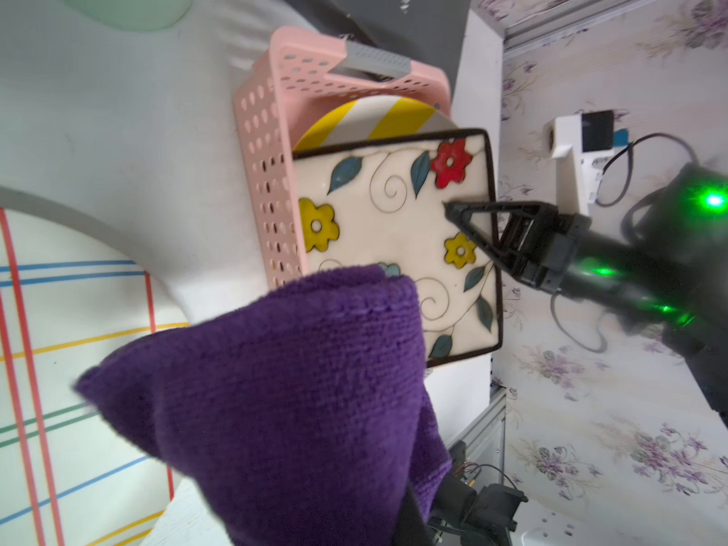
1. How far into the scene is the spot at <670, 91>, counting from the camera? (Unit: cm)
50.4 centimeters
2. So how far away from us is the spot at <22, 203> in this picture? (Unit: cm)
17.6 centimeters
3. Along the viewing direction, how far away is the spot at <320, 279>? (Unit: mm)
81 millimeters
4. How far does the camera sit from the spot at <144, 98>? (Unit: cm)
21.1 centimeters
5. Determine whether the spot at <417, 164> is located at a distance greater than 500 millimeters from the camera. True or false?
false
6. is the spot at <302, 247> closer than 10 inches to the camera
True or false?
true
